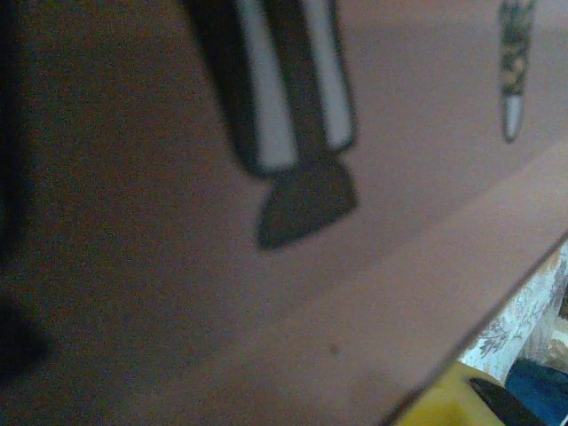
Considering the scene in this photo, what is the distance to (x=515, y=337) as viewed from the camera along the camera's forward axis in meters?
0.347

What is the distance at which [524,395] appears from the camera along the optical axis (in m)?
0.335

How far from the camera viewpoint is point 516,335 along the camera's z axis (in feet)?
1.138
